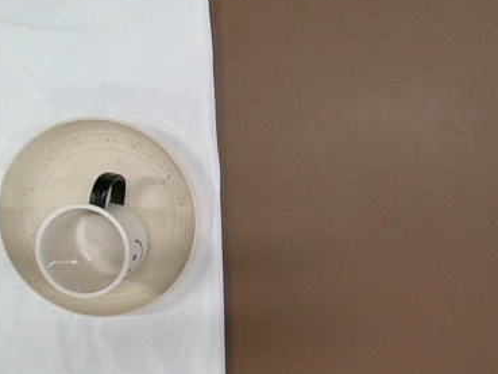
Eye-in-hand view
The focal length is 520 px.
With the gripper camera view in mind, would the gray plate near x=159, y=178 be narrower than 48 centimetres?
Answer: yep
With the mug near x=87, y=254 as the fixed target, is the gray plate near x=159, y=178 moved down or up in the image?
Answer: down
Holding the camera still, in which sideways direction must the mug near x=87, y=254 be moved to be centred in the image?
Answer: right
